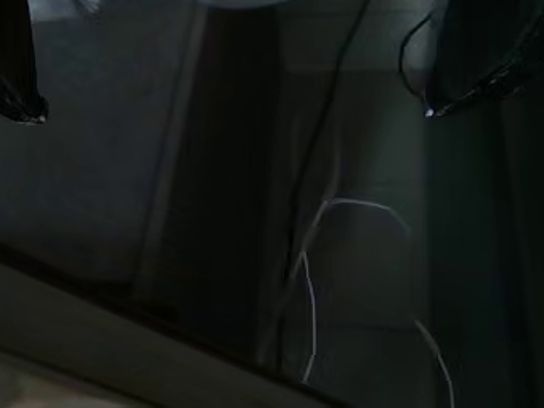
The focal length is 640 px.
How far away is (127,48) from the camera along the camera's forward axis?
0.62 m

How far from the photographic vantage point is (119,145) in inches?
22.32

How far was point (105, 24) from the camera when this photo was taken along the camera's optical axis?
634 mm

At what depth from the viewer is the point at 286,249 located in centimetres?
90.3

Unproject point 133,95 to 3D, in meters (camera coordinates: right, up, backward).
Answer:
(-0.133, 0.103, -0.594)

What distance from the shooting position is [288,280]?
2.858 ft

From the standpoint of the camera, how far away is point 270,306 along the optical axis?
2.787 ft

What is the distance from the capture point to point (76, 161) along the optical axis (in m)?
0.56

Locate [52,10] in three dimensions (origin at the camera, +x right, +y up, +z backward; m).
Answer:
(-0.221, 0.195, -0.610)

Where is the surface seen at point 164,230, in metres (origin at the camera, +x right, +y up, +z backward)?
(-0.091, -0.022, -0.523)

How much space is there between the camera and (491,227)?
1.892ft

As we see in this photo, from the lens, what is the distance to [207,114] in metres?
0.62
